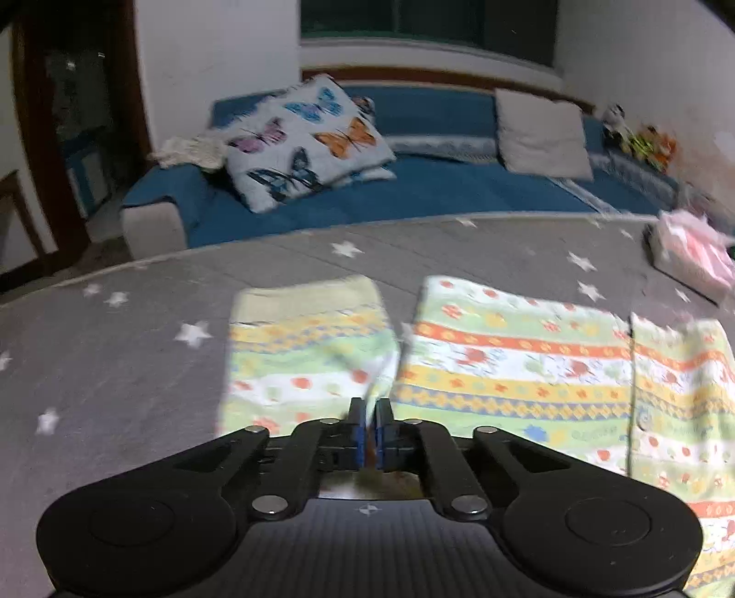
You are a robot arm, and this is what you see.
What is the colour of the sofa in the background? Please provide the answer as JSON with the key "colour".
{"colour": "blue"}
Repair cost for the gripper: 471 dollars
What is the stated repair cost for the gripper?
The stated repair cost for the gripper is 471 dollars.
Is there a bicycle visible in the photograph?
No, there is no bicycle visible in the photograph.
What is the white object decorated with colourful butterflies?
The white object decorated with colourful butterflies is a pillow.
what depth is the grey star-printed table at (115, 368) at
20.2 cm.
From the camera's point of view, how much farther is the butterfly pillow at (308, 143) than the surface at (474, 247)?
79.8 cm.
